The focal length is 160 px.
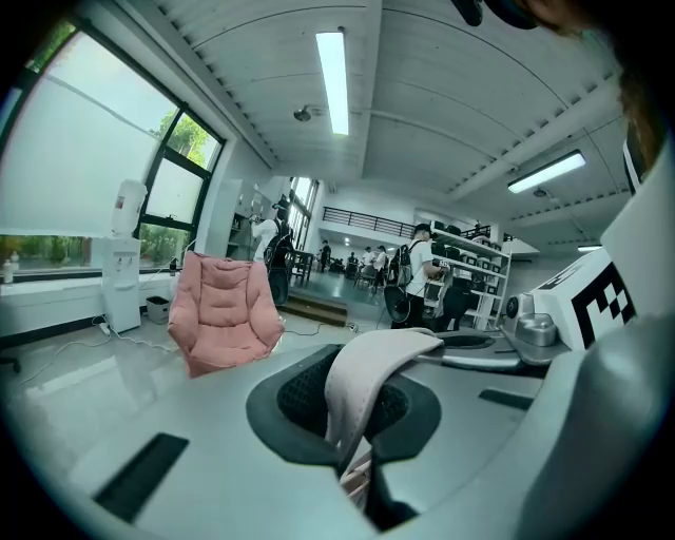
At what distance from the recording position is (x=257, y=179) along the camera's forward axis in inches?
112.32

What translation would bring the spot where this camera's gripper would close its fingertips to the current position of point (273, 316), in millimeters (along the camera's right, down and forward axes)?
(-419, 272, 871)

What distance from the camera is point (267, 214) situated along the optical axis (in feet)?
9.150

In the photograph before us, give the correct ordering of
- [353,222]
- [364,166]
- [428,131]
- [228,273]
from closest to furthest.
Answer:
[228,273] → [428,131] → [364,166] → [353,222]

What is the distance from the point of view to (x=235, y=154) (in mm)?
2066

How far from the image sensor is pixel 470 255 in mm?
2485

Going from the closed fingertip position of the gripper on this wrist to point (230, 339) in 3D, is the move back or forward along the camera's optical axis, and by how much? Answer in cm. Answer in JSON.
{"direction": "forward", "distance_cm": 76.5}

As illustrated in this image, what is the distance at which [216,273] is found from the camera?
1043 mm

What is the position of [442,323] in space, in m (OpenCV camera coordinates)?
(1.329, 0.707, 1.745)

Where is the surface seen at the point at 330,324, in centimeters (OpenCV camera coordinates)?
(-9.9, 92.2, 249.7)

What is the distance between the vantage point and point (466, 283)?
1.725 meters

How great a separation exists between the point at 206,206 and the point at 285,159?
1982mm

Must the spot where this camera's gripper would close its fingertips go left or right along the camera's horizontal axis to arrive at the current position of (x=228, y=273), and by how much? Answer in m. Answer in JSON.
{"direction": "left", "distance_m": 0.847}

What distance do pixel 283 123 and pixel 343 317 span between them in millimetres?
3317

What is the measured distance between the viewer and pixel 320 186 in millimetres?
4733

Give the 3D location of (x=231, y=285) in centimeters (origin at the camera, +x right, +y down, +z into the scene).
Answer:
(-81.9, 14.1, 111.4)

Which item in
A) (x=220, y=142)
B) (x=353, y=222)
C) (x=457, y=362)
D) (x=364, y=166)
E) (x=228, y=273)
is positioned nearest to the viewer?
(x=457, y=362)

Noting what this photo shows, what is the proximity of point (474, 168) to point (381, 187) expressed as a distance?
171.3 centimetres

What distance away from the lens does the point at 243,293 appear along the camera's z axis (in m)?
1.145

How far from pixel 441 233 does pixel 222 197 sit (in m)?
3.505

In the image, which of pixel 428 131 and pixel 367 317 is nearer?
pixel 428 131

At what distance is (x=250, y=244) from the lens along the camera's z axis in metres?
2.486

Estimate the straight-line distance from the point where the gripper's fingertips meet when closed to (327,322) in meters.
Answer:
2.543

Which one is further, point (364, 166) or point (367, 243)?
point (367, 243)

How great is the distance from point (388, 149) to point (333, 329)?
2975 mm

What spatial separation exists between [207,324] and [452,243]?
11.732ft

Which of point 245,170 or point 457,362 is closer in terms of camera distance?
point 457,362
